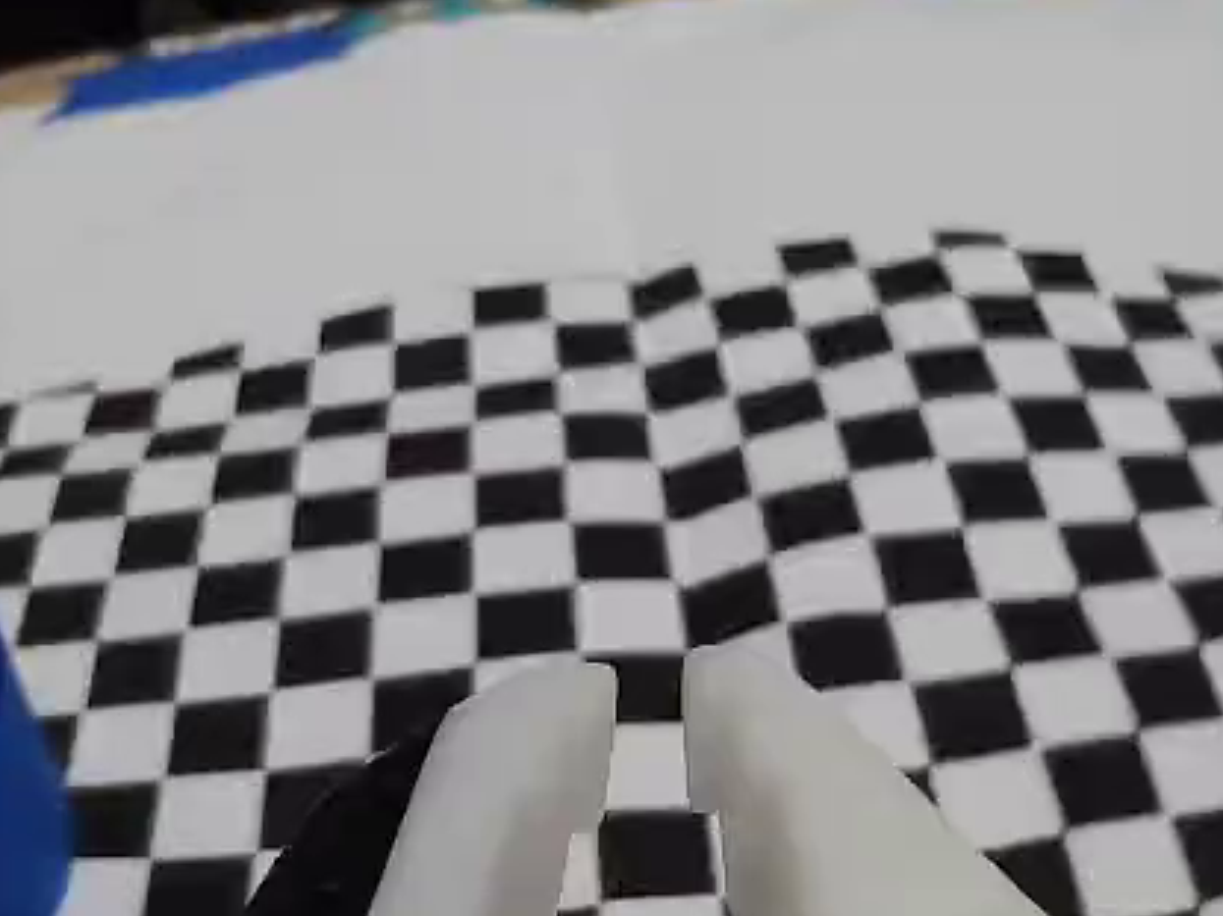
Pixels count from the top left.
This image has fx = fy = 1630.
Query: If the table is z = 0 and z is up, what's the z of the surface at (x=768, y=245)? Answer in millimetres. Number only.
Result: 0
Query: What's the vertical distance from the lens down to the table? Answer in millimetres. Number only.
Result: 220
